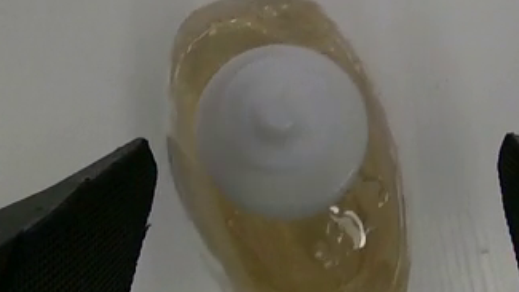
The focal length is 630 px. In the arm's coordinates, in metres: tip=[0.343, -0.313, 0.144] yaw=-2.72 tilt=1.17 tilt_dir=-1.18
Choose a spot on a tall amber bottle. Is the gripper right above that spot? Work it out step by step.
Tall amber bottle: pixel (280, 141)
Where the gripper would land: (325, 152)
Gap right in the picture ≈ -0.009 m
Gap up in the picture ≈ -0.006 m
Picture right, in the arm's axes = (cos(yaw), sin(yaw)) = (cos(-2.72), sin(-2.72)) = (-0.912, -0.409)
Picture up, in the arm's axes = (-sin(yaw), cos(yaw)) = (0.409, -0.912)
Move = gap right × picture right + gap up × picture up = -0.009 × (-0.912, -0.409) + (-0.006) × (0.409, -0.912) = (0.006, 0.009) m
New position = tip + move = (0.343, -0.313) + (0.006, 0.009) = (0.349, -0.304) m
Distance to move = √(0.006² + 0.009²) = 0.011 m
Lined up (within 0.02 m)? 0.011 < 0.02, so yes
